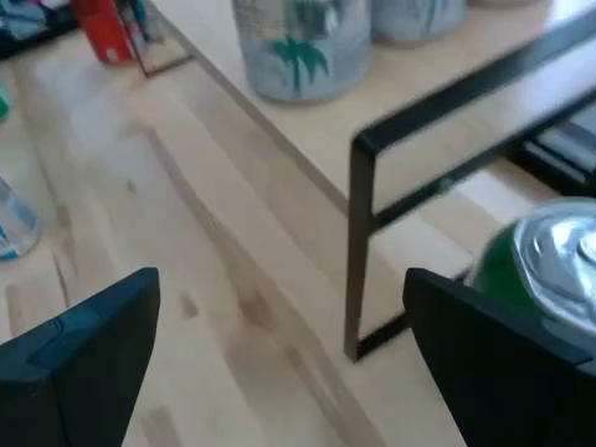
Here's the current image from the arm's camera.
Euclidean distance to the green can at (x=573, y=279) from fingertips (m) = 0.096
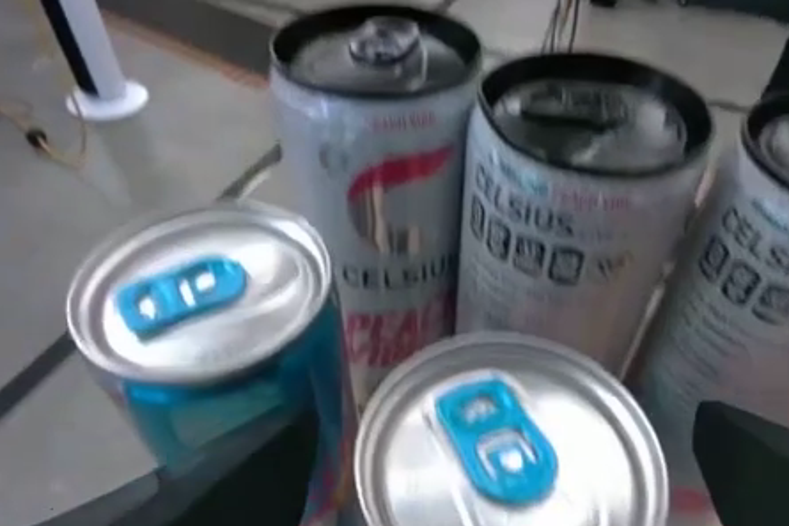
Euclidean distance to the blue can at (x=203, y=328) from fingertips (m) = 0.061
